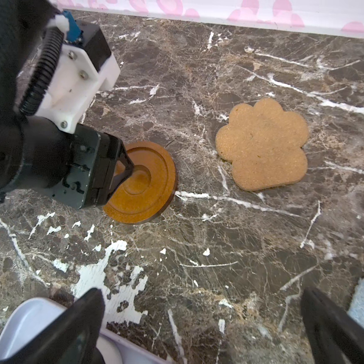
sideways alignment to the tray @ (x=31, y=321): left: 195 mm
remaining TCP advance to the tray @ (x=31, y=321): 84 mm
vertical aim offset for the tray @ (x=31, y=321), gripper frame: down: 156 mm
